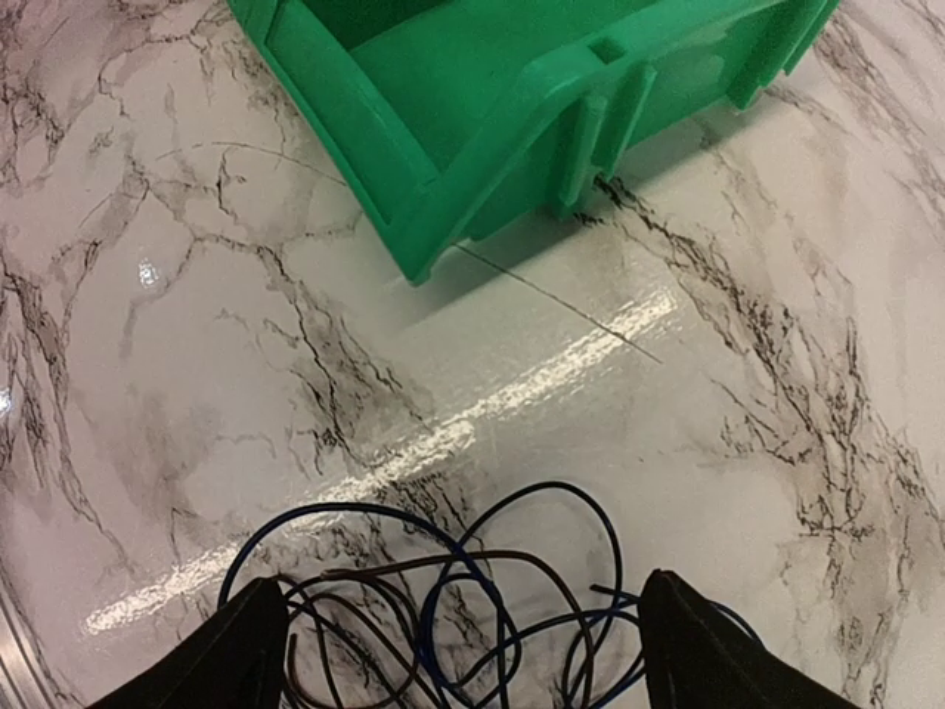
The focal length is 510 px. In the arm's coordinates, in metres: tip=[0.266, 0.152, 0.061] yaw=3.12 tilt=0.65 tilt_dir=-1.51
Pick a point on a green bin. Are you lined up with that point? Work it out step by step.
Green bin: at (464, 114)
Where the gripper would land if it went straight down: (476, 556)
Offset right in the picture ≈ 0.000 m
Offset up in the picture ≈ 0.148 m
Picture right, in the arm's axes = (cos(yaw), sin(yaw)) = (cos(3.12), sin(3.12)) = (-1.000, 0.022)
Picture up, in the arm's axes = (-sin(yaw), cos(yaw)) = (-0.022, -1.000)
Move = offset right × picture right + offset up × picture up = 0.000 × (-1.000, 0.022) + 0.148 × (-0.022, -1.000) = (-0.003, -0.148) m
Target = tip + move = (0.266, 0.152) + (-0.003, -0.148) = (0.263, 0.004) m
Distance to move = √((-0.003)² + (-0.148)²) = 0.148 m
Lined up (within 0.02 m)? 0.148 ≥ 0.02, so no
